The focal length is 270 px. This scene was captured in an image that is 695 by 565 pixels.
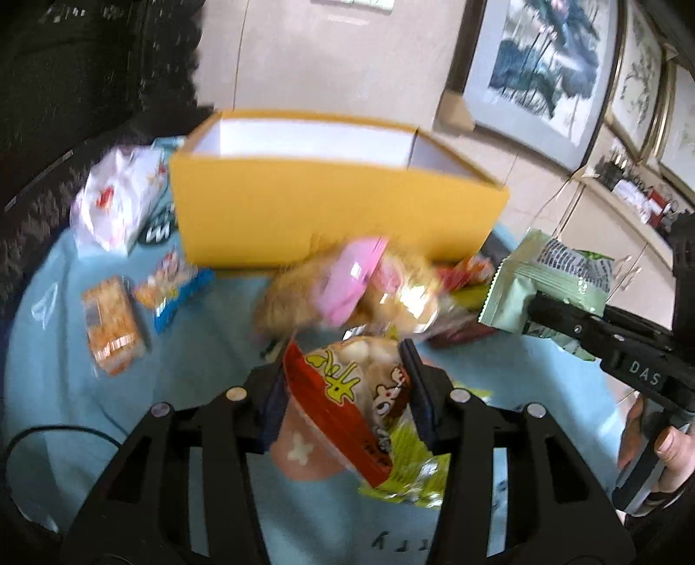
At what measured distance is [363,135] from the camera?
378 millimetres

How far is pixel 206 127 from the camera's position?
241 mm

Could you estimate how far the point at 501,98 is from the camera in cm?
48.2

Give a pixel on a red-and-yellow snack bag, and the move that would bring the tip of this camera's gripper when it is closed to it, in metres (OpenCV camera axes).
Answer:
(365, 412), offset (0.007, 0.014, -0.042)

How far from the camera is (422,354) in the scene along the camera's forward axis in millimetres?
217

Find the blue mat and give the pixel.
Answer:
(57, 391)

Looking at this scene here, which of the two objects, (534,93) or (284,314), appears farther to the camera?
(534,93)

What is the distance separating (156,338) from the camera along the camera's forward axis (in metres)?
0.173

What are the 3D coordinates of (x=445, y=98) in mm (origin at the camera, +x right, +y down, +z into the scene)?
(231, -421, 496)

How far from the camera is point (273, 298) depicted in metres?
0.184

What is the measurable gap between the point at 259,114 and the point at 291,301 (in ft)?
0.996

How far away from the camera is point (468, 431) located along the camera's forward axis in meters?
0.060

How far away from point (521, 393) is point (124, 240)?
1.448 feet

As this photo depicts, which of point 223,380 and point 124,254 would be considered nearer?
point 223,380

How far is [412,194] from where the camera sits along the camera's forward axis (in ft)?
0.706

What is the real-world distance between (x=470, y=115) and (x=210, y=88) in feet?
1.936

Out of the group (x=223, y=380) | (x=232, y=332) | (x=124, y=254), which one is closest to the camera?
(x=223, y=380)

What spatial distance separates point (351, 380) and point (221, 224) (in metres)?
0.163

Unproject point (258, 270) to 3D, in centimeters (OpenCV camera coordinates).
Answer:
(-8.3, -0.6, 24.1)
